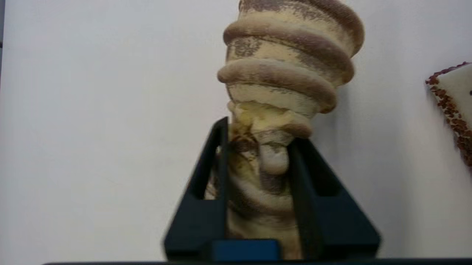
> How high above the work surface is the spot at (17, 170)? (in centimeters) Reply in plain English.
Its height is 0.0 cm.
